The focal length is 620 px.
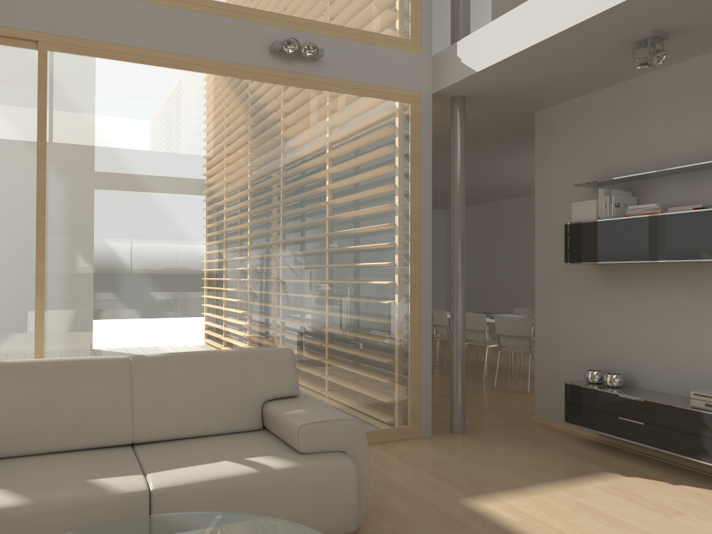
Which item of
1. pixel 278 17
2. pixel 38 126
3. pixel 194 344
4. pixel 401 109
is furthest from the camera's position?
pixel 401 109

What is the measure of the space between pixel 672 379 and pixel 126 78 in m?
4.10

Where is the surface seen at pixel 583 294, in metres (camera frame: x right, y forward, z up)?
(1.80, 4.90, -0.22)

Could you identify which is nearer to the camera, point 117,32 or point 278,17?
point 117,32

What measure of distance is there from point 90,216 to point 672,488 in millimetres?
3872

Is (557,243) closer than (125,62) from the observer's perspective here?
No

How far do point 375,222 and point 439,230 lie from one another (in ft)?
28.9

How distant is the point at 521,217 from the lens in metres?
11.2

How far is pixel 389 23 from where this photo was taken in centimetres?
472

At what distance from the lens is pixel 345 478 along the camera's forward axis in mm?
2807

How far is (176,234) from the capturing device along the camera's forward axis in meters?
4.01

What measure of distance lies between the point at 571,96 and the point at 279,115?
2.36m

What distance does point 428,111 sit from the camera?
4.87 meters

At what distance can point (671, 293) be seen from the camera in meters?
4.19

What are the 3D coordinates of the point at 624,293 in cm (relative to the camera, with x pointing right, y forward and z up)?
(198, 454, -20)

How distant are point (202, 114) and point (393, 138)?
4.76 ft

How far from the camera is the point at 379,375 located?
15.3 feet

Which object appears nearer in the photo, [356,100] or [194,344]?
[194,344]

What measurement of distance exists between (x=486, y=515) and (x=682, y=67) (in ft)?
10.4

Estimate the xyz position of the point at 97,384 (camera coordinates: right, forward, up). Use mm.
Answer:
(-1256, 2998, -573)

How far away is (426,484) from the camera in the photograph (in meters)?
3.71

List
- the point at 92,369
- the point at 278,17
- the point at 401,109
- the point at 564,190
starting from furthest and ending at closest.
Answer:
the point at 564,190 > the point at 401,109 > the point at 278,17 > the point at 92,369

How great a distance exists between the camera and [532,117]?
5.61 metres
